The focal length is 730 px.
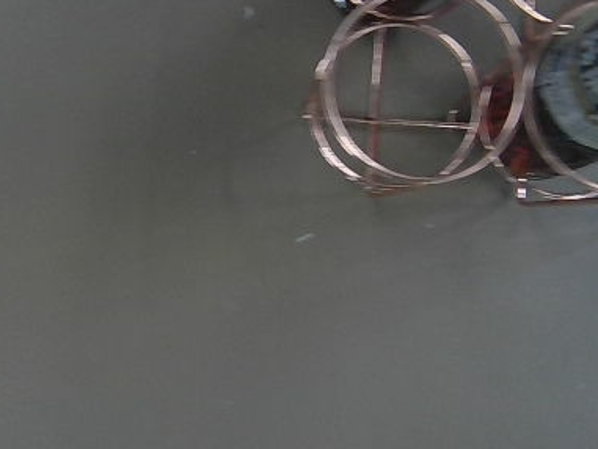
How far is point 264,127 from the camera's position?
40.6 cm

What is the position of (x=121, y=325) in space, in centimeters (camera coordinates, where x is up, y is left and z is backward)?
(-5.6, 9.8, -40.3)

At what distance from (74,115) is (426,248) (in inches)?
8.26

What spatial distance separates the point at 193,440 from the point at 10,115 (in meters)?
0.207

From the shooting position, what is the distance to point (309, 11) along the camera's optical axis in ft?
1.332

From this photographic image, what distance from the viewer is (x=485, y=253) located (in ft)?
1.356

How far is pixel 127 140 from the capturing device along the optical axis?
0.402 meters

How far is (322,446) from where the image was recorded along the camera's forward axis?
1.342 ft

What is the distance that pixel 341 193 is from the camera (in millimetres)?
408

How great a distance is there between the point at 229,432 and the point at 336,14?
0.785 ft

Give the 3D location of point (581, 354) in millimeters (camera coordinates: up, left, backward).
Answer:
(-71, -155, -417)

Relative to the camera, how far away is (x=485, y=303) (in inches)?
16.28

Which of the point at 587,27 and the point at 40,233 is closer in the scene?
the point at 587,27

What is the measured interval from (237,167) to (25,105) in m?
0.124

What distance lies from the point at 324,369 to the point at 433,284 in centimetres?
7.7

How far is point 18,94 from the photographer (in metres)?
0.398

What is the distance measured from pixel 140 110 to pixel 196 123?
0.032 m

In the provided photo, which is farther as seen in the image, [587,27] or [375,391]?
[375,391]

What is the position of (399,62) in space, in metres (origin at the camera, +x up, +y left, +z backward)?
(0.091, -0.056, -0.409)

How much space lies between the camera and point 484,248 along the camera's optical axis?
413mm

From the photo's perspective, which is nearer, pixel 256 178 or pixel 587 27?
pixel 587 27
